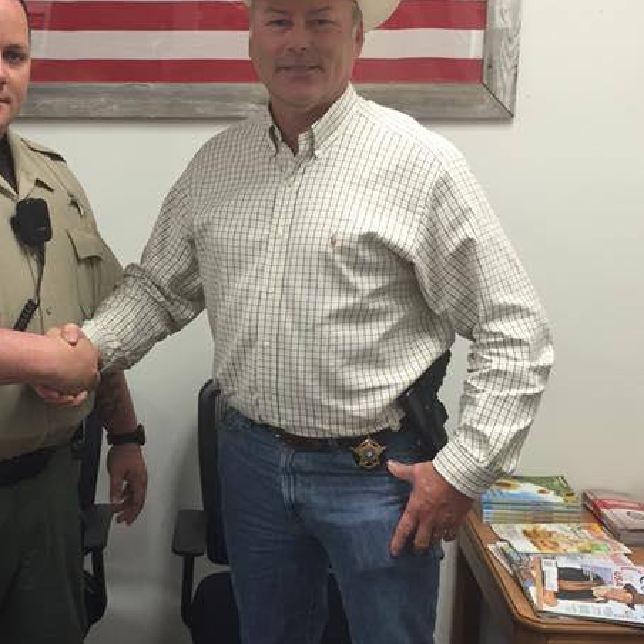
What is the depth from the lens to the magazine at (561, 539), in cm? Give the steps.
Edge pixels: (492, 544), (630, 551)
True size parallel to the image plane ≈ 32.0 cm
Size in the image = √((630 - 492)² + (551 - 544)²) = 138 px
Focal length ≈ 980 px
Distance = focal length × true size / size in the image = 980 × 32.0 / 138 = 227.2 cm
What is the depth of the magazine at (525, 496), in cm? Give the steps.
Edge pixels: (480, 501), (580, 498)
True size parallel to the image plane ≈ 24.6 cm
Size in the image = √((580 - 480)² + (501 - 498)²) = 100 px
Distance = focal length × true size / size in the image = 980 × 24.6 / 100 = 241.1 cm
